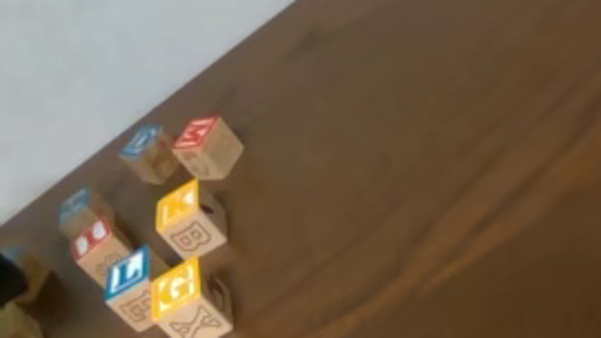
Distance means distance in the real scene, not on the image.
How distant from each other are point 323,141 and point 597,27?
0.15 meters

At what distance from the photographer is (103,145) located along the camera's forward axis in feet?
2.01

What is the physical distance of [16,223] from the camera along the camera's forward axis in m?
0.60

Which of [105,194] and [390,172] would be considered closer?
[390,172]

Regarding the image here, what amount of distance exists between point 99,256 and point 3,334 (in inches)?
3.12

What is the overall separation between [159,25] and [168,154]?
135 mm

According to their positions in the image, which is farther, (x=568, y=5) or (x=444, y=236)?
(x=568, y=5)

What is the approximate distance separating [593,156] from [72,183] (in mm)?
413

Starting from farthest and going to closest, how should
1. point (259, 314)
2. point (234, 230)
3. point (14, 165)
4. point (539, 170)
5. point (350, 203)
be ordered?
point (14, 165), point (234, 230), point (350, 203), point (259, 314), point (539, 170)

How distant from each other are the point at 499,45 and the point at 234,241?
17.8cm

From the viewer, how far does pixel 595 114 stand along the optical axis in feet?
1.12

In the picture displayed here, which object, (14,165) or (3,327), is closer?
(3,327)

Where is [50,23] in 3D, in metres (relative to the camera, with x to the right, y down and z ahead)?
(-0.199, -0.117, 0.551)

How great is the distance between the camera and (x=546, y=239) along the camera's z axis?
0.30 m

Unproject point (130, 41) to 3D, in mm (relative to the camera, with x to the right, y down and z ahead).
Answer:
(-140, -105, 577)

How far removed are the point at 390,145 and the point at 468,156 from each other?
5.0 centimetres

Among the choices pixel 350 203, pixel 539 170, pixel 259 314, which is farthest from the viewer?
pixel 350 203

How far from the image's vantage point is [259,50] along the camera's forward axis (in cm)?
57.4

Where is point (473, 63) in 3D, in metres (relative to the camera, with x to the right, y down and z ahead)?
(0.090, -0.057, 0.415)

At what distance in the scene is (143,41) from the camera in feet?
1.91

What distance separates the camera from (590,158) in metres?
0.33

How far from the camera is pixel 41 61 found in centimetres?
56.4

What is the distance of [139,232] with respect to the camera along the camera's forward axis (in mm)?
474
